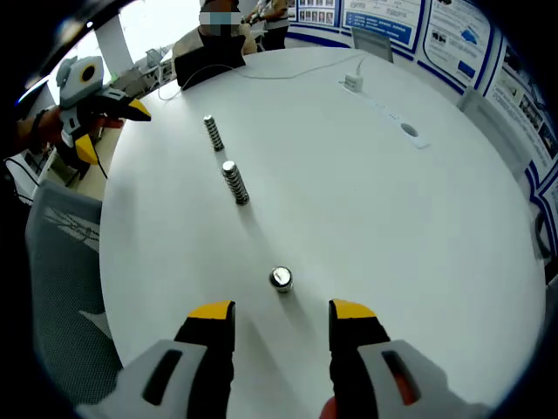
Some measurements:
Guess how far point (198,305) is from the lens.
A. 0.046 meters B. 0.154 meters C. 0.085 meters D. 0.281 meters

B. 0.154 meters

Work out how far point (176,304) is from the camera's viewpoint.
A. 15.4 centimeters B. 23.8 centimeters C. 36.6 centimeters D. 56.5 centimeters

A. 15.4 centimeters

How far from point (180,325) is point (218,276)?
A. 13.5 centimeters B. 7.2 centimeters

B. 7.2 centimeters

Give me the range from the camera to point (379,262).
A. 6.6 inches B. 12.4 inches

A. 6.6 inches

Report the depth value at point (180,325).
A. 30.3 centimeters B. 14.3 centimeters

B. 14.3 centimeters

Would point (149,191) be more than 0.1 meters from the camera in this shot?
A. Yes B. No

A. Yes

